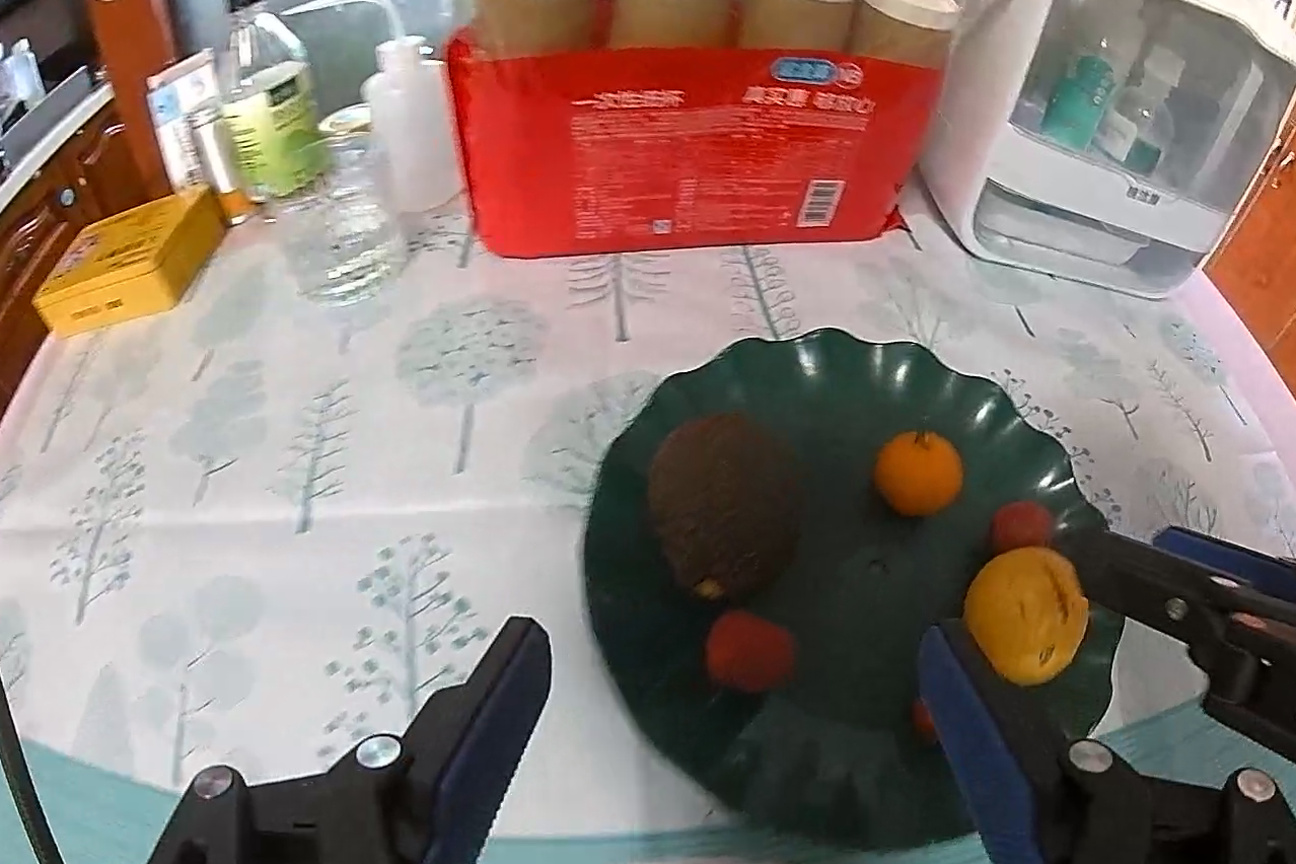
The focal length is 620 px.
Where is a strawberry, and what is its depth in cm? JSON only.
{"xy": [749, 651], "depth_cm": 21.2}
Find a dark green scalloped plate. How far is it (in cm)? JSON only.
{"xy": [834, 390], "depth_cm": 30.8}
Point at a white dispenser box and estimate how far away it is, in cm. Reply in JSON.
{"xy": [1118, 106], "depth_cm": 31.8}
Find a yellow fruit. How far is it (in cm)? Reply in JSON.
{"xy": [1026, 616], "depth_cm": 21.0}
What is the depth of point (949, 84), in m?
0.368
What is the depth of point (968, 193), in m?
0.376
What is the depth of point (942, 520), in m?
0.279
